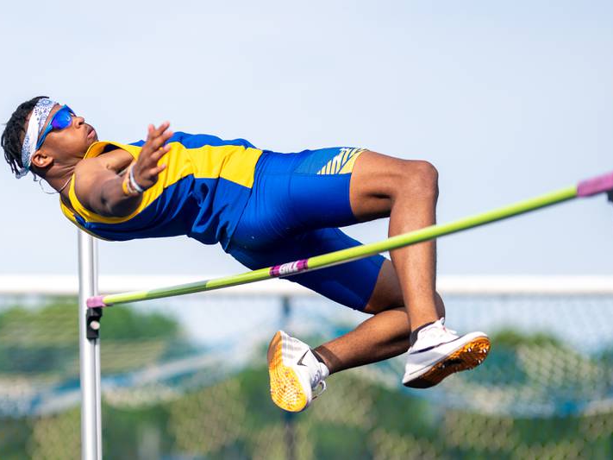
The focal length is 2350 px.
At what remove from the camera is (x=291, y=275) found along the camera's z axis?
25.2 feet

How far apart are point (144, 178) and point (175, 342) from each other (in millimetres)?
16901

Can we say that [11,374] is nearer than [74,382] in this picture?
No

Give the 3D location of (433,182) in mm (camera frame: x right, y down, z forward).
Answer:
(369, -138, 6855)

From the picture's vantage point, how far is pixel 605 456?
28.8m

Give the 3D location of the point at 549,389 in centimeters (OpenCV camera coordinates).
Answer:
(208, 136, 2012)

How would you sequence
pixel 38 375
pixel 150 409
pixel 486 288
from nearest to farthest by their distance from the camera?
pixel 486 288 → pixel 38 375 → pixel 150 409

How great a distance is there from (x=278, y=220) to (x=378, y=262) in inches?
30.3

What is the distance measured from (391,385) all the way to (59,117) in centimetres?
1325

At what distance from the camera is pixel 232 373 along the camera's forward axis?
22.2m

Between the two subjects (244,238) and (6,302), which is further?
(6,302)

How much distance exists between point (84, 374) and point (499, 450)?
23.7 metres

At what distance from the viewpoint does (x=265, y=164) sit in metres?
7.45

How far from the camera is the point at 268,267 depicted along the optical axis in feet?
26.1

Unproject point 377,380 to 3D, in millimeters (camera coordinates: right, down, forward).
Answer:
(615, 1305, 20468)

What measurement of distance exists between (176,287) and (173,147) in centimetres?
73

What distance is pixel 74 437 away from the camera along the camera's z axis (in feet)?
80.5

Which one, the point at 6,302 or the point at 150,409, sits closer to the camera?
the point at 6,302

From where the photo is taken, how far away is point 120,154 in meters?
7.48

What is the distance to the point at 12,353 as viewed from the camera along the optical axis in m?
30.7

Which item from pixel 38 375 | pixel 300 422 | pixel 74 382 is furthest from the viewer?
pixel 300 422

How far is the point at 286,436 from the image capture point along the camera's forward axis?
53.0 ft

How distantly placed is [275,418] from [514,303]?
7.38m
